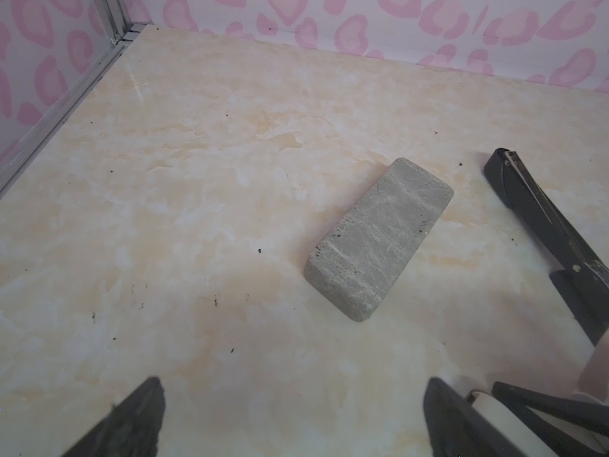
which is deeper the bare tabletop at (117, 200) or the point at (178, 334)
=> The bare tabletop at (117, 200).
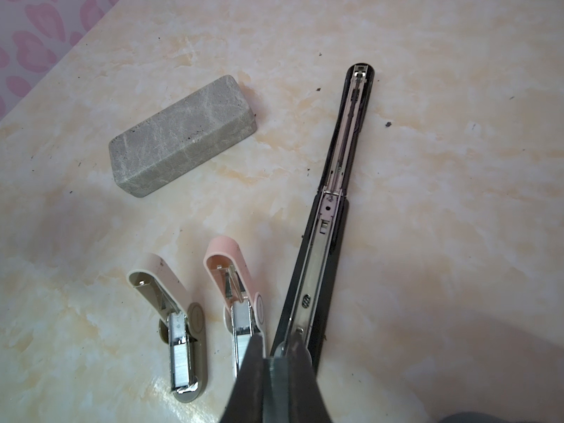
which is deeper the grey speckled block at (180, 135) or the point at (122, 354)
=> The grey speckled block at (180, 135).
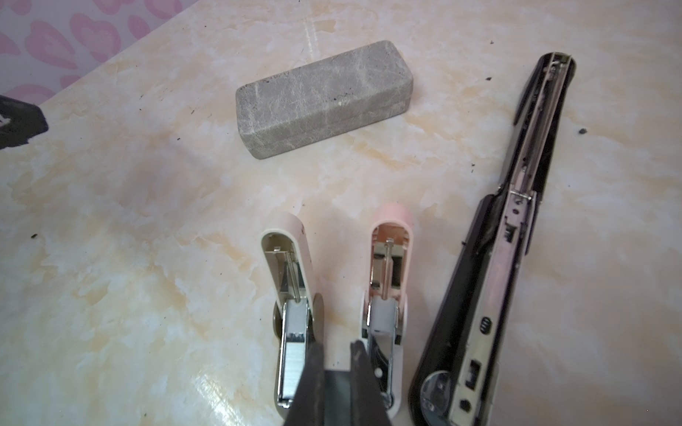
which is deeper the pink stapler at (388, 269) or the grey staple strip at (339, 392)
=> The pink stapler.
